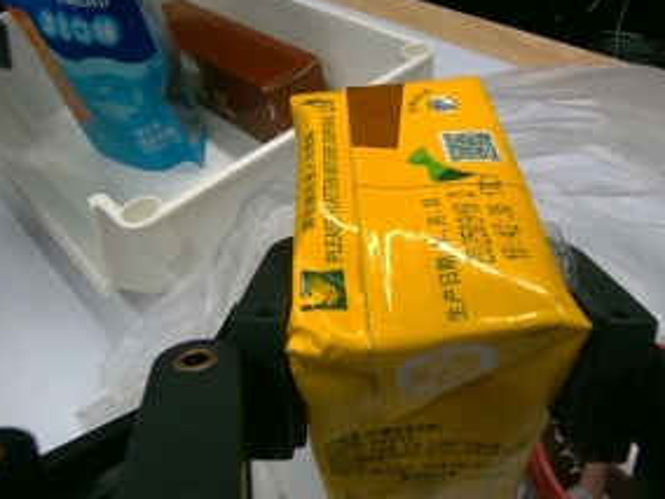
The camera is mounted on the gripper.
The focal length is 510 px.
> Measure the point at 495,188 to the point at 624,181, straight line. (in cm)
Roughly 16.1 cm.
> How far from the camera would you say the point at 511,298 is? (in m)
It's about 0.072 m away.
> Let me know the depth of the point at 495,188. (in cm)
About 8.6 cm.
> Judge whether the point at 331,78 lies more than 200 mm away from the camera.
Yes.
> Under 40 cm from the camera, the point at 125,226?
Yes.
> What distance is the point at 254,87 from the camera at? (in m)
That's 0.334 m.
